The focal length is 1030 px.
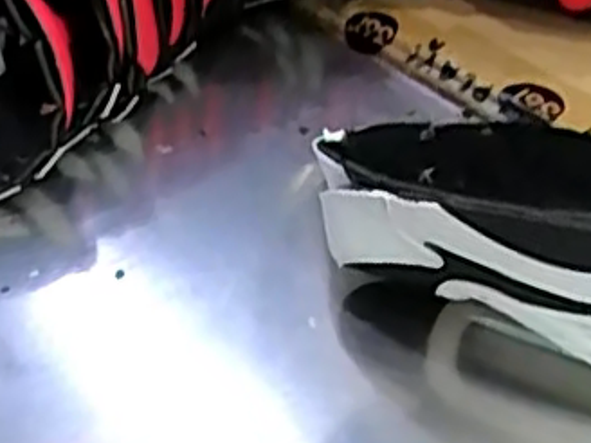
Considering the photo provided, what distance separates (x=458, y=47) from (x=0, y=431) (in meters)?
0.34

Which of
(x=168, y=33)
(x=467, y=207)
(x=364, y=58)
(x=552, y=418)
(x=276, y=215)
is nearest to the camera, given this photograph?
(x=467, y=207)

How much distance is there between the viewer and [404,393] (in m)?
0.46

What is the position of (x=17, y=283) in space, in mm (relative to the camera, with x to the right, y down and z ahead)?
(-132, 30, 482)

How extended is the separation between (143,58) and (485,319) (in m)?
0.22

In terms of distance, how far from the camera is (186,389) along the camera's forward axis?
43.7 centimetres

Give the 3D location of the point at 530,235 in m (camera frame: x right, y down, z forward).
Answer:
(0.087, 0.004, 0.403)

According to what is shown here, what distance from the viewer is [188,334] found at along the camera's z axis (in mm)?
455

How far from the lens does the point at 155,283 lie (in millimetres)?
484

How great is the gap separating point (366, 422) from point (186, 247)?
0.12 meters

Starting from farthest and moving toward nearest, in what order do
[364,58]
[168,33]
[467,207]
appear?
[364,58] > [168,33] > [467,207]

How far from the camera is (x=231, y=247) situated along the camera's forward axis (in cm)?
50.1

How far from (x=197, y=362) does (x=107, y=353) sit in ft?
0.13

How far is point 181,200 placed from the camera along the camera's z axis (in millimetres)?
538

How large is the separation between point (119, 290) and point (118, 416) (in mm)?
71

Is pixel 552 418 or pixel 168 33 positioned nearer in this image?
pixel 552 418

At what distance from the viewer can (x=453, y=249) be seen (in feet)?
1.40

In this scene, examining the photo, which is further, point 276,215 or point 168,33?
point 168,33

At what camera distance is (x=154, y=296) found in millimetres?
477

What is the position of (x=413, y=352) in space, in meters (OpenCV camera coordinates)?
(0.052, 0.058, 0.478)

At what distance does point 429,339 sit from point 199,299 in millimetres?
106

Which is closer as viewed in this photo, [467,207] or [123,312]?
[467,207]

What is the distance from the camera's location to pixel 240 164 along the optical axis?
0.56 meters
